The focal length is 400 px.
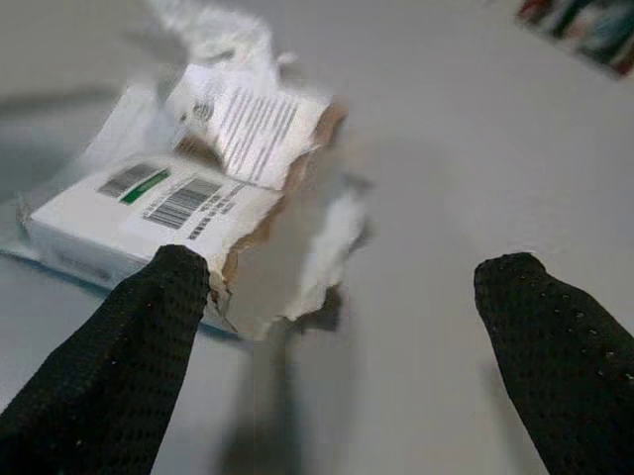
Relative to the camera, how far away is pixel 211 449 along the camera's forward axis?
0.357 ft

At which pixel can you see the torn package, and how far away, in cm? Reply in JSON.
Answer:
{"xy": [178, 199], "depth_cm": 15.6}

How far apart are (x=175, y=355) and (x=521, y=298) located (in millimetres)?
71

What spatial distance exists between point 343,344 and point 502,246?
3.96 inches

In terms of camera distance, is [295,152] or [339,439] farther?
[295,152]

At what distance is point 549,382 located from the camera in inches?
2.83

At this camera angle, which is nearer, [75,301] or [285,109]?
[75,301]

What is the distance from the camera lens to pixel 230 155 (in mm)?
186

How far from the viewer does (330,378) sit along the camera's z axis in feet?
0.432

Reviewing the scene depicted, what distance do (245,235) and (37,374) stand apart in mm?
93

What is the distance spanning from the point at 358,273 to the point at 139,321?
0.344 ft

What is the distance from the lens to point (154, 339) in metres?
0.073

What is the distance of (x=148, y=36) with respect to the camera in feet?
0.776

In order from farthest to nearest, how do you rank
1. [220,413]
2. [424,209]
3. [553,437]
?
[424,209], [220,413], [553,437]

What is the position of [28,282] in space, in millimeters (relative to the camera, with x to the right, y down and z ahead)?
(-95, 17, 130)

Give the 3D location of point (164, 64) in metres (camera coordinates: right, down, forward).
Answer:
(-0.085, -0.093, 0.221)

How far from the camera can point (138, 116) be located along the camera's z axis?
0.620 feet

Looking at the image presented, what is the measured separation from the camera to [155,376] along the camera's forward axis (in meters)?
0.072
